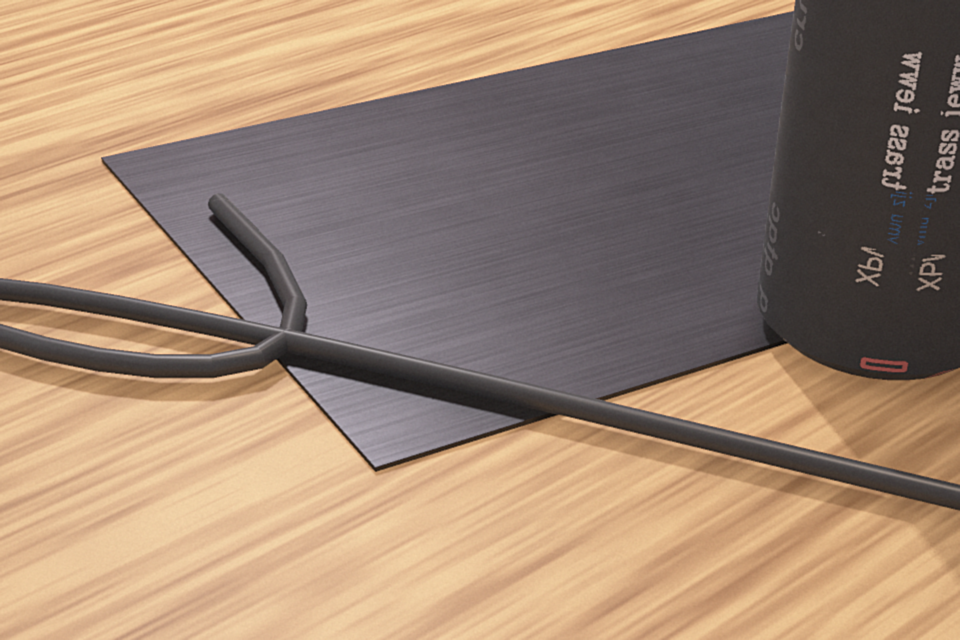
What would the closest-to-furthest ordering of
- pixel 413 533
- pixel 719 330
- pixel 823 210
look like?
pixel 413 533
pixel 823 210
pixel 719 330

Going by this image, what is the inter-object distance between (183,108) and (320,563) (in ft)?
0.885

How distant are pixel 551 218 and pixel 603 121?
7.9cm

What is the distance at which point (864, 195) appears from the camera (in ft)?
1.675

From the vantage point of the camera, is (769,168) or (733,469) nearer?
(733,469)

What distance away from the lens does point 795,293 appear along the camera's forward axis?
54.0 centimetres

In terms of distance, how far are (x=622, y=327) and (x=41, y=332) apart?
173 millimetres

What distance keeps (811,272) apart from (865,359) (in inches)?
1.17

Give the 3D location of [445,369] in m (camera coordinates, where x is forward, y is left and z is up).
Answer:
(0.529, 0.010, -0.014)

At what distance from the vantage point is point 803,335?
21.38 inches

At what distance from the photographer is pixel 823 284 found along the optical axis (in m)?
0.531

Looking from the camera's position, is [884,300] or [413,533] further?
[884,300]

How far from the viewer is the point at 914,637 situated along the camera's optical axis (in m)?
0.451

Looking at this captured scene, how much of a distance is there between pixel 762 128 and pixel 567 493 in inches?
9.34

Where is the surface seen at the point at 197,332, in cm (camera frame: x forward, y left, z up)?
(55.0, 8.3, -0.4)

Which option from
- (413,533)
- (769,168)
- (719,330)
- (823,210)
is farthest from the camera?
(769,168)

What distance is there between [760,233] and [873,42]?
0.446ft

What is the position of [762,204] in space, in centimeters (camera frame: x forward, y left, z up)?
(63.5, -9.6, 3.9)

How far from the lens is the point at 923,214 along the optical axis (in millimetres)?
508

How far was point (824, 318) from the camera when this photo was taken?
535 mm

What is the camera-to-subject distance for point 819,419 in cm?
52.9

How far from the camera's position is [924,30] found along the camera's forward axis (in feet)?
1.580

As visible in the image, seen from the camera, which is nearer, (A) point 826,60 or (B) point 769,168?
(A) point 826,60
